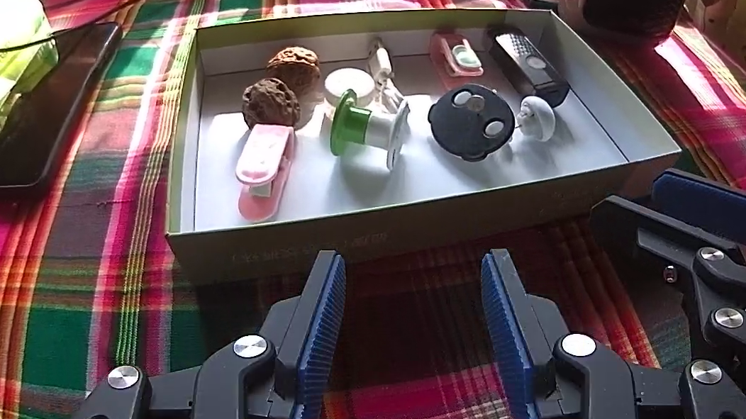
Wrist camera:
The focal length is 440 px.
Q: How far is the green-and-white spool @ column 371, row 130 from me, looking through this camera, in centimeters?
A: Roughly 20.0 cm.
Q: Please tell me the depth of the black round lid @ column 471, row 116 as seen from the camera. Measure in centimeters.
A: Roughly 22.6 cm.
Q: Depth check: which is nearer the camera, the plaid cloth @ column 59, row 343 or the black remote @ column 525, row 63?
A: The plaid cloth.
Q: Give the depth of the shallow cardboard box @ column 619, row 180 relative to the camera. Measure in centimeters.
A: Roughly 19.5 cm.
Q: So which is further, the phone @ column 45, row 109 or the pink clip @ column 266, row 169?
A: The phone.
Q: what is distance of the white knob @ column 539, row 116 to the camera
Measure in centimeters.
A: Roughly 23.4 cm.
